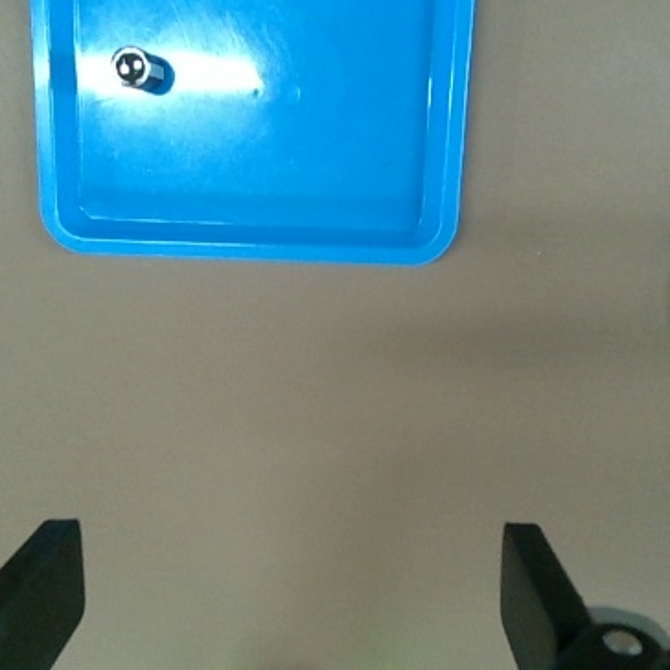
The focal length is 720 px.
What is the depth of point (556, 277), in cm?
61.3
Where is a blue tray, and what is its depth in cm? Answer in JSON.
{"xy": [291, 127], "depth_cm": 58.1}
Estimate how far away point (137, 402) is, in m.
0.629
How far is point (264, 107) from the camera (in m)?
0.577
